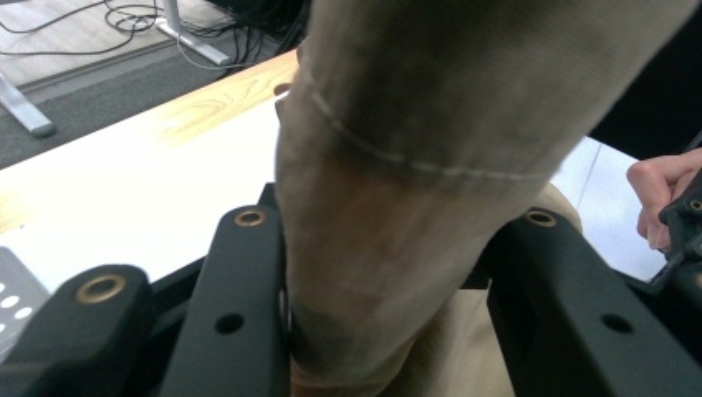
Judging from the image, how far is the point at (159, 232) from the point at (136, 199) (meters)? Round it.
0.05 m

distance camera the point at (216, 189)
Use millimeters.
357 mm

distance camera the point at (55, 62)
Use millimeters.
1500 mm

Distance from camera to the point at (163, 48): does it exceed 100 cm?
Yes

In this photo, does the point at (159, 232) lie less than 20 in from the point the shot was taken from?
Yes

